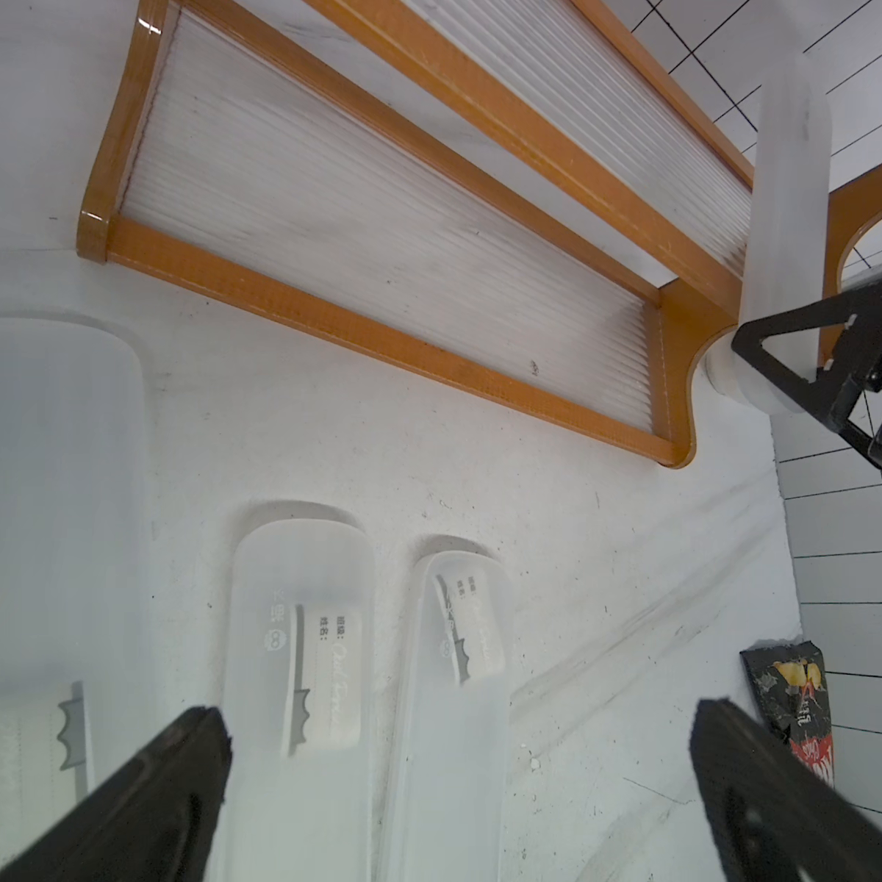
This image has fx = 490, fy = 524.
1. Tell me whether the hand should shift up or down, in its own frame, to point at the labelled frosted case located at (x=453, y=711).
down
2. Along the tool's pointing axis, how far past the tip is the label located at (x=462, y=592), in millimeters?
182 millimeters
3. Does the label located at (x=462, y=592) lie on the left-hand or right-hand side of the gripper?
right
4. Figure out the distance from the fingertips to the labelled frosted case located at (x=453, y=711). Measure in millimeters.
230 millimeters
